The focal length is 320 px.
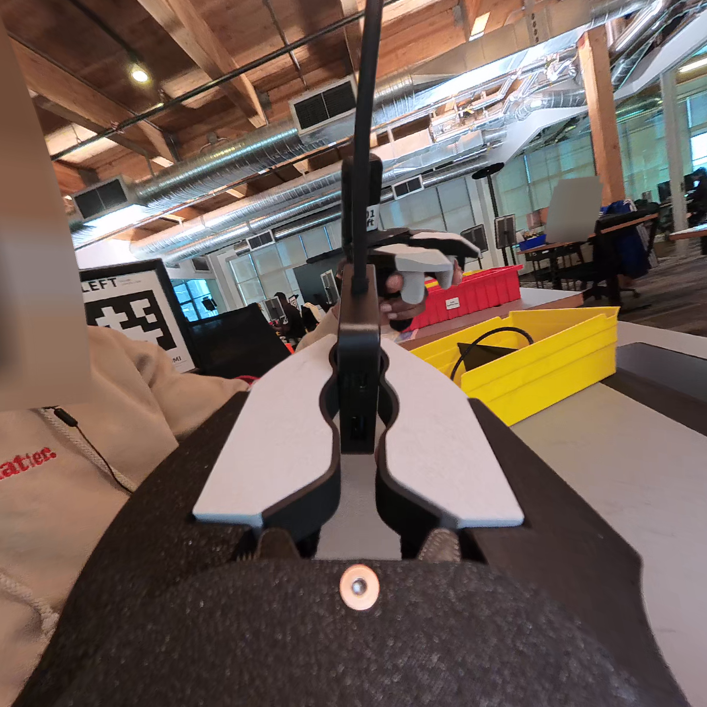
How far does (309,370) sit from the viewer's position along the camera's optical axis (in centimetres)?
10.4

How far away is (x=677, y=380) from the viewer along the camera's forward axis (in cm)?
41.7

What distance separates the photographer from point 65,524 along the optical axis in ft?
0.932

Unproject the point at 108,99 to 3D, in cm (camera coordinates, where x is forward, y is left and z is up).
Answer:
(327.8, 237.5, 245.1)

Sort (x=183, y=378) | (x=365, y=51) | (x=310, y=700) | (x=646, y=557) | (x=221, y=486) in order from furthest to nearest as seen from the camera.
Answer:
(x=183, y=378), (x=646, y=557), (x=365, y=51), (x=221, y=486), (x=310, y=700)

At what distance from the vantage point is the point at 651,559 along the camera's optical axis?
0.218 metres

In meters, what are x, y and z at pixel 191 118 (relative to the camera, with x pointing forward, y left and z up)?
(3.782, 1.822, 2.641)

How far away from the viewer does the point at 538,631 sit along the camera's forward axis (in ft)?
0.143

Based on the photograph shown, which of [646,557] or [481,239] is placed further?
[481,239]

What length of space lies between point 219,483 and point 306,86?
198.18 inches

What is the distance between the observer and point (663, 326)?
7.894ft

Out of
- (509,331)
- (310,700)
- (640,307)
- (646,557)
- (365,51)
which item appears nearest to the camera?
(310,700)

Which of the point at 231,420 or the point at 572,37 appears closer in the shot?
the point at 231,420

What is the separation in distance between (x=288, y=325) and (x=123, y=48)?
9.711 ft

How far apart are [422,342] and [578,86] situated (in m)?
5.741

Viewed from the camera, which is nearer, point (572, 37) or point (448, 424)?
point (448, 424)

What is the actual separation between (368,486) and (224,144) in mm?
4187

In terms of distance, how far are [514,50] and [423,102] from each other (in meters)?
0.895

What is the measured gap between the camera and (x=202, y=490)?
0.220 ft

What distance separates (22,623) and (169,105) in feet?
11.994

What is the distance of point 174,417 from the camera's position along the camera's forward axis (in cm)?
44.0

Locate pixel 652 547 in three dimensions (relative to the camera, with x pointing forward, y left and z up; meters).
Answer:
(0.225, -0.217, -0.141)

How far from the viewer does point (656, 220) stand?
110.00 inches
